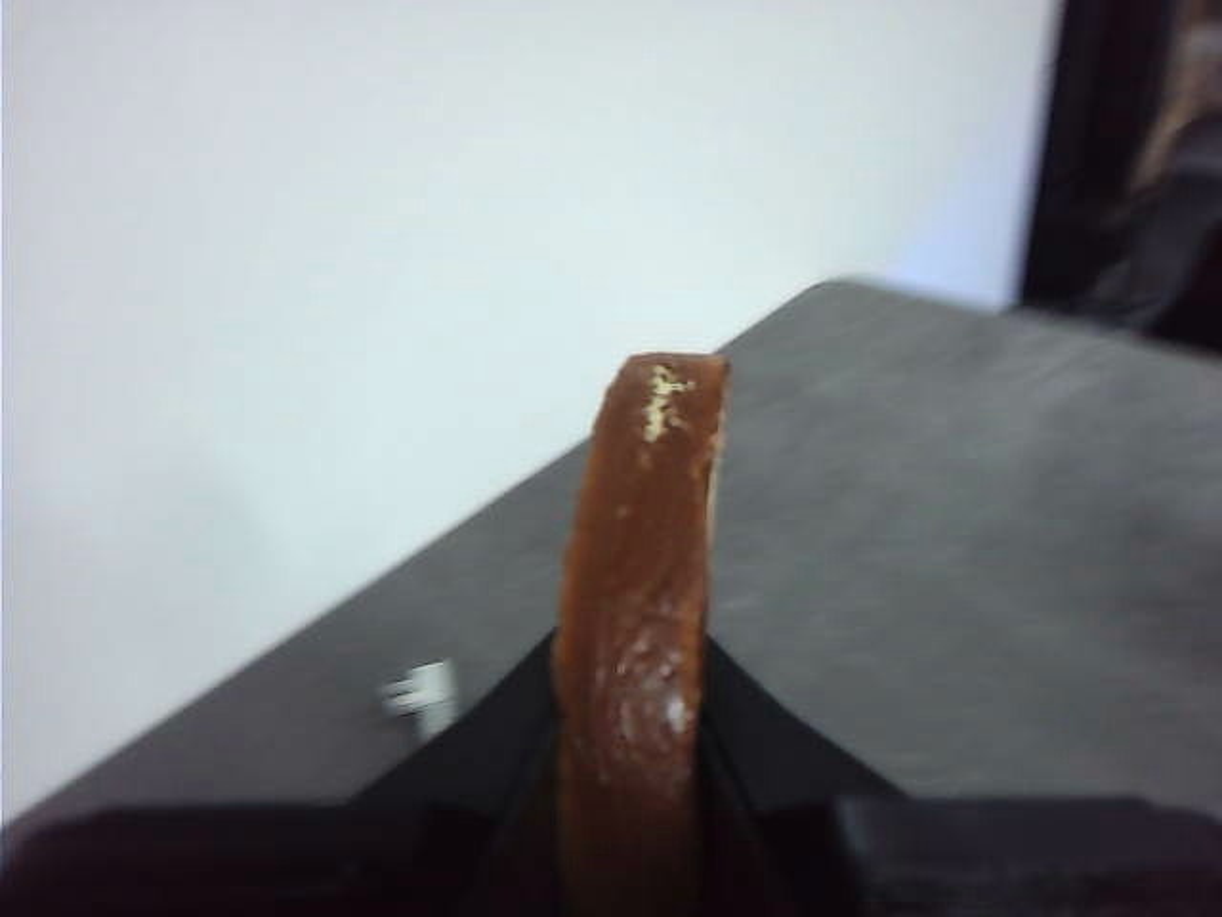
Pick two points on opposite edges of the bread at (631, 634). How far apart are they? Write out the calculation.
Actual size ≈ 1.6 cm
Endpoints: (557, 630), (702, 639)
Size in pixels = sqrt((702 - 557)^2 + (639 - 630)^2) = 145 px
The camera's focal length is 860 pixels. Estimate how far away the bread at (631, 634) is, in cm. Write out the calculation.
Distance = focal length * actual size / size in pixels = 860 * 1.6 / 145 = 9.5 cm
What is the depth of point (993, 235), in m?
1.480
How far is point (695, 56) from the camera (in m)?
0.831
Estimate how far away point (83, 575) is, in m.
0.572
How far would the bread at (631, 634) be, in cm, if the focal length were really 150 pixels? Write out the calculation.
Distance = focal length * actual size / size in pixels = 150 * 1.6 / 145 = 1.7 cm
